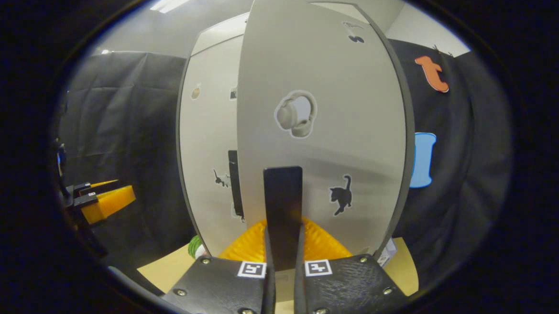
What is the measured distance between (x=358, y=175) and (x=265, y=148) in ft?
0.267

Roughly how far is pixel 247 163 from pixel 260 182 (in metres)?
0.021

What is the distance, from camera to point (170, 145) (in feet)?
1.284

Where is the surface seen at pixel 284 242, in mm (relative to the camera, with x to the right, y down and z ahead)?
(3, 81, 110)

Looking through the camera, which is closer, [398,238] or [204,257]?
[204,257]

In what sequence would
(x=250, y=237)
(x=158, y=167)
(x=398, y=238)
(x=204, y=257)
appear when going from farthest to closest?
(x=158, y=167) > (x=398, y=238) > (x=250, y=237) > (x=204, y=257)

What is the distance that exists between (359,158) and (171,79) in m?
0.542

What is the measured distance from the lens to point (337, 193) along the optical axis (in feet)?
0.396

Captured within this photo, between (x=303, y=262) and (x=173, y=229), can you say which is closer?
(x=303, y=262)

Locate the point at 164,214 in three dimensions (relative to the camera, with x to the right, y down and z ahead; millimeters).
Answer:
(-395, 222, 379)

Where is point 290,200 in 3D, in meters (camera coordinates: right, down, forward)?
(0.008, 0.037, 0.110)

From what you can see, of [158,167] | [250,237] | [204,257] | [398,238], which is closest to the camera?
[204,257]

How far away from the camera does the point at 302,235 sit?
0.100m

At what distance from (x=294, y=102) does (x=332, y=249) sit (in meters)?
0.126

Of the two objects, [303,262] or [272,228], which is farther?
[272,228]

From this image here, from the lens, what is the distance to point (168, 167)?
0.388 metres

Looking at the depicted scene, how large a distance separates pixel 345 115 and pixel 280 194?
0.085 meters

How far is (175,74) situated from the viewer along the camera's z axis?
33.4cm

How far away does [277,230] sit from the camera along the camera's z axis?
0.362ft

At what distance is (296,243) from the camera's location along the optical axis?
11.0 cm

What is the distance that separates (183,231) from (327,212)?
0.545 meters

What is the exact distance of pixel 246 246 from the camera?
0.088 metres

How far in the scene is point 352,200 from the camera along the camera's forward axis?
0.119 metres
